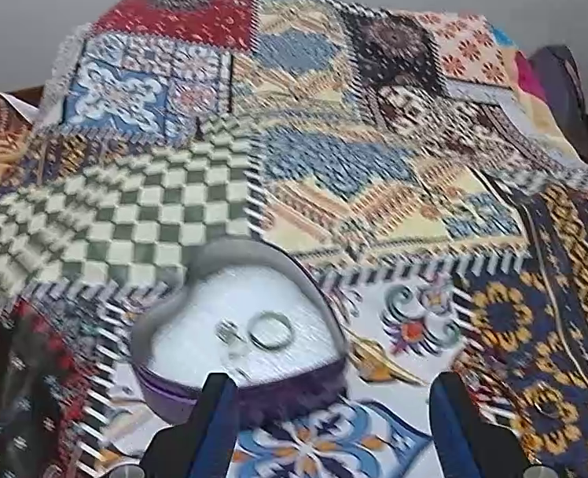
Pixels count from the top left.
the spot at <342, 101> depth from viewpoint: 62.2 centimeters.
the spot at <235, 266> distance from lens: 26.4 centimeters.
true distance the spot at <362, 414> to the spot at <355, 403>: 0.8 centimeters.
